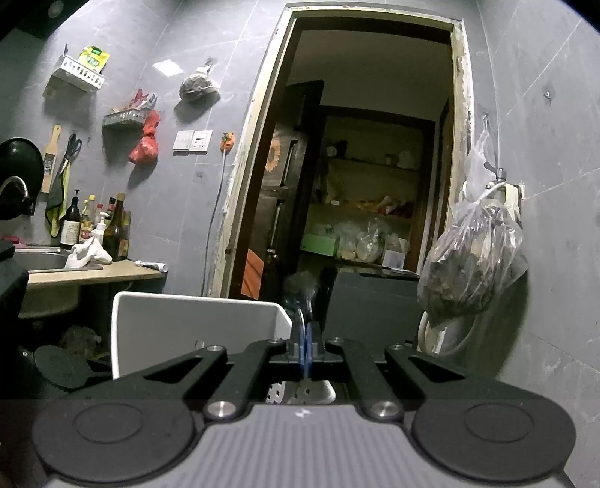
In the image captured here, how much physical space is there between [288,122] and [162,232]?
3.628 feet

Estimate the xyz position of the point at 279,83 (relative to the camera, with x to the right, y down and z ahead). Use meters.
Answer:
(-0.098, -0.698, 0.929)

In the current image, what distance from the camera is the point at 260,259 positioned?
1.66m

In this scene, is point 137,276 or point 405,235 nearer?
point 137,276

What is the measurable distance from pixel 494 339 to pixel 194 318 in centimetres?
67.5

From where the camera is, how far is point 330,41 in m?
1.26

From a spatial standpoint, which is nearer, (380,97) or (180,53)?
(180,53)

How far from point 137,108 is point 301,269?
1.50 meters

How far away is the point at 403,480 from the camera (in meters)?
0.03

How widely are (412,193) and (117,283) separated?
6.254ft

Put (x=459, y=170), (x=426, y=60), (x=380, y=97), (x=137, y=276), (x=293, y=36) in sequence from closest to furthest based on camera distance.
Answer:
(x=459, y=170)
(x=137, y=276)
(x=293, y=36)
(x=426, y=60)
(x=380, y=97)

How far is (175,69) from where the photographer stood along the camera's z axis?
3.108ft

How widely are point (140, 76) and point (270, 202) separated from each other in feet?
3.55

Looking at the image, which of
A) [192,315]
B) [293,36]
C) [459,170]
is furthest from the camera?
[293,36]

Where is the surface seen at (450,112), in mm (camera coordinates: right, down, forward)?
(532, -543, 809)

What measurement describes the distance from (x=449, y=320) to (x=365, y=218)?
1578 millimetres

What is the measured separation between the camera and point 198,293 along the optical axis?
35.99 inches

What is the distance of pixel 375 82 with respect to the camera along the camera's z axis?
1.60 metres

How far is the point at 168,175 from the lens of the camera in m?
0.94

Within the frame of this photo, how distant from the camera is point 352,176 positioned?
2014mm

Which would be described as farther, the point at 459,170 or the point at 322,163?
the point at 322,163

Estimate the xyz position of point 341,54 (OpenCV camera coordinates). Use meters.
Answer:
(0.233, -1.280, 1.368)

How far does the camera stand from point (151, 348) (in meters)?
0.15
